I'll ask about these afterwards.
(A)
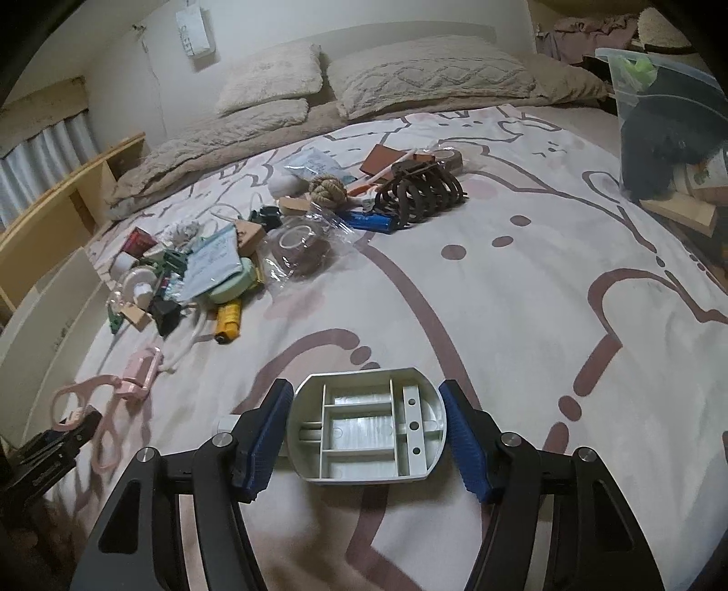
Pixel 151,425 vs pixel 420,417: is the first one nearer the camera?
no
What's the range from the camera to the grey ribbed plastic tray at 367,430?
~0.10 meters
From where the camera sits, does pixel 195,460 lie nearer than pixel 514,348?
yes
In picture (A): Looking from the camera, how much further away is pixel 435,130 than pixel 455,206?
~0.22 meters
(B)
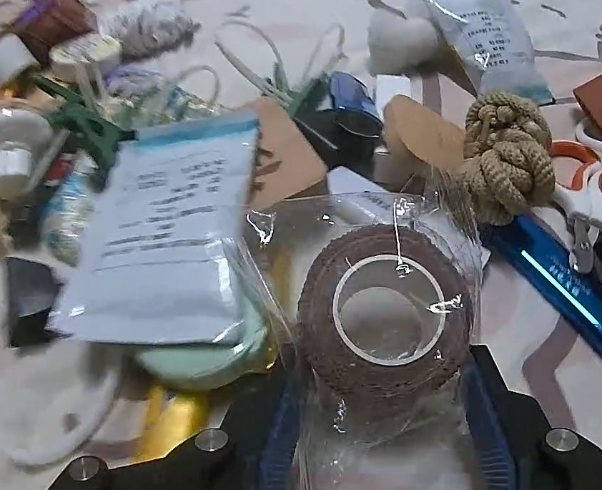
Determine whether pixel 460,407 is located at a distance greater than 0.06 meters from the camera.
yes
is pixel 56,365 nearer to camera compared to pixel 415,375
no
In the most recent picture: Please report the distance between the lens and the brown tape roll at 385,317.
~0.11 meters
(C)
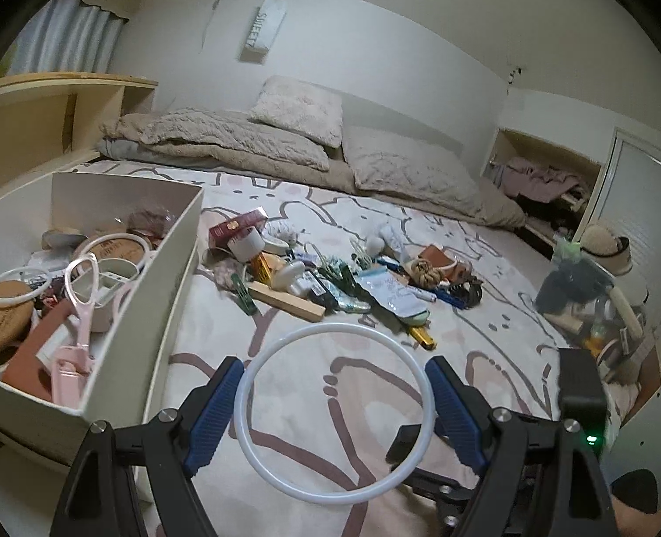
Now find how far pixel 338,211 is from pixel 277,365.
~0.53 meters
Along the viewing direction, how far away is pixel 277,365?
~0.24 meters
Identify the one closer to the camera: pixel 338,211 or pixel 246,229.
pixel 246,229
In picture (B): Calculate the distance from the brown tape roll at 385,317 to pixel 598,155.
~0.17 meters
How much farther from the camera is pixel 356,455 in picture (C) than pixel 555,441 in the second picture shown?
0.10 meters
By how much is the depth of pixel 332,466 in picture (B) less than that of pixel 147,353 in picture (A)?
0.06 meters
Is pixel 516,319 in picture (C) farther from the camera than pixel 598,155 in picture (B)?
yes
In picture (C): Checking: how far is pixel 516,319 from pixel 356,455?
~0.47 meters
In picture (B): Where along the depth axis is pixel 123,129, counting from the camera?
~0.19 meters
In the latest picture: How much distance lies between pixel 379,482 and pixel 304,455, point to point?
~0.12 meters
